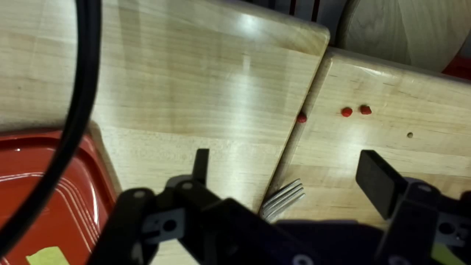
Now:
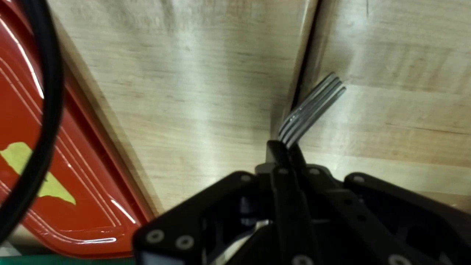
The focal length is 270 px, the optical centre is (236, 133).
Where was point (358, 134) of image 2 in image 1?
[300, 212]
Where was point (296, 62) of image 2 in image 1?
[271, 176]
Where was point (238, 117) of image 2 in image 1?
hidden
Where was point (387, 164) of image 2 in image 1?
hidden
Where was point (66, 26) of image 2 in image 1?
[122, 160]
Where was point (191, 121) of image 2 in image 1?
hidden
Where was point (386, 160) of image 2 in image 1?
hidden
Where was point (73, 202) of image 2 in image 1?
out of view
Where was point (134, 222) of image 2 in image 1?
out of view
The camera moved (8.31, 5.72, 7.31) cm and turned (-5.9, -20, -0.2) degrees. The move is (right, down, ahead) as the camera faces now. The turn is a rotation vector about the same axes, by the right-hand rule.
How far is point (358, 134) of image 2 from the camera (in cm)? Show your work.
In image 1: (300, 212)
Lens distortion: small
With the camera's turn undone = (300, 212) rotated by (5.9, 20, 0.2) degrees = (410, 193)
Shift in y = 193 − 134 = 59 px
Pixels from centre = 193 − 133 = 60 px
Depth = (focal length × move down − pixels from centre × move ahead) / shift = (270 × 5.72 − 60 × 7.31) / 59 = (1544.4 − 438.6) / 59 = 1105.8 / 59 = 18.7 cm
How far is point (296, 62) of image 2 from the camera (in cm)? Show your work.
In image 1: (271, 176)
Lens distortion: small
With the camera's turn undone = (271, 176) rotated by (5.9, 20, 0.2) degrees = (375, 151)
Shift in y = 151 − 62 = 89 px
Pixels from centre = 151 − 133 = 18 px
Depth = (focal length × move down − pixels from centre × move ahead) / shift = (270 × 5.72 − 18 × 7.31) / 89 = (1544.4 − 131.58) / 89 = 1412.82 / 89 = 15.9 cm
